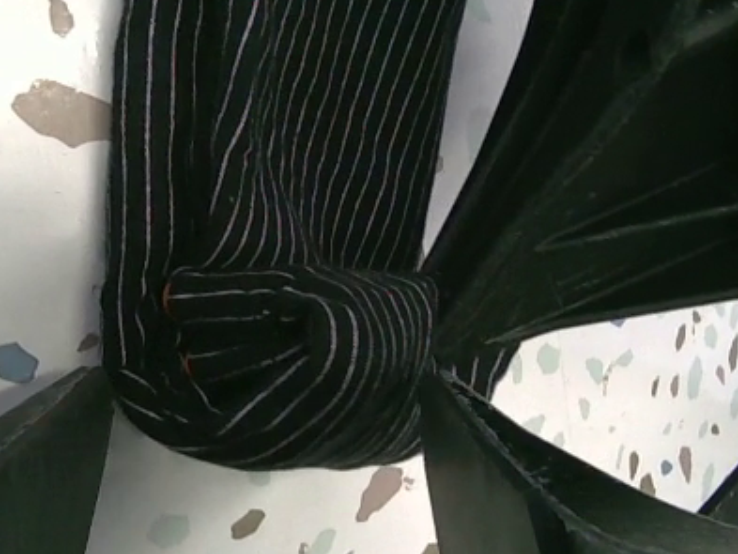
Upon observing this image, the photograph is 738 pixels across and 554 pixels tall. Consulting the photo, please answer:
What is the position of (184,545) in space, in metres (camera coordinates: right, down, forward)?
(-0.044, 0.063, 0.170)

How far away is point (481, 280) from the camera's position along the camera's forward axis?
164 mm

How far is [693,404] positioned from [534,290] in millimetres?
244

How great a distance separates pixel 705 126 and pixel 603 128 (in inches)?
1.07

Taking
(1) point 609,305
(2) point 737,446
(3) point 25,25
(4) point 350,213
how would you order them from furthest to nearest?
(2) point 737,446
(4) point 350,213
(1) point 609,305
(3) point 25,25

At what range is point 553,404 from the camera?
28.2 cm

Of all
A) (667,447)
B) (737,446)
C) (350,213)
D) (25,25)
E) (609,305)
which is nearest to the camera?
(25,25)

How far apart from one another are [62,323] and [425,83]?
0.120 metres

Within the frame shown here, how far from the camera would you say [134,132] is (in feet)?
0.498

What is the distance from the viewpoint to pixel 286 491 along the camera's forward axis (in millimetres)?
191

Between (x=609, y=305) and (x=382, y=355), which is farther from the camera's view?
(x=609, y=305)

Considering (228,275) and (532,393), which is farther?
(532,393)

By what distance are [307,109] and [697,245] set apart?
0.096 m

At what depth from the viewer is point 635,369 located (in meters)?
0.328

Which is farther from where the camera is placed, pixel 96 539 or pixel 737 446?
pixel 737 446

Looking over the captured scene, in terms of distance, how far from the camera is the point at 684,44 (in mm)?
127

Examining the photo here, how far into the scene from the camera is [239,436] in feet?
0.464

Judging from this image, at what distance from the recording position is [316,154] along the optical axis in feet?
0.612

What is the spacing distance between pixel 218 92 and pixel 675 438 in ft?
0.956

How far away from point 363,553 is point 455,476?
4.06 inches

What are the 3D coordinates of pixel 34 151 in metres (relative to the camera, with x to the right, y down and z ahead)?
(-0.067, -0.025, 0.141)

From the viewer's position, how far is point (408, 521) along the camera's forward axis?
22.6cm

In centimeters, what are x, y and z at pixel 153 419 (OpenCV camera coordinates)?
(-4.5, 2.9, 14.8)
